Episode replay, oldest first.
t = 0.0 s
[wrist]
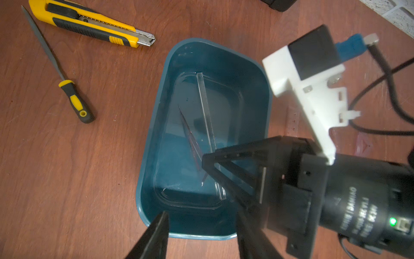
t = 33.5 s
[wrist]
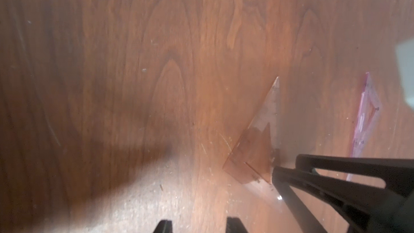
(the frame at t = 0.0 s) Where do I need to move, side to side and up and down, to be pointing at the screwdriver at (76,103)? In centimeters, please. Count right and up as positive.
-18.0, 2.9

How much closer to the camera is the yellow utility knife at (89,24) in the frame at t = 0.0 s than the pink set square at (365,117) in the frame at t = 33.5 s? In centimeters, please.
3.3

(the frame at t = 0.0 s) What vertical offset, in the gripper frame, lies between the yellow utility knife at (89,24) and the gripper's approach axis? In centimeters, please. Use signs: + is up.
12.2

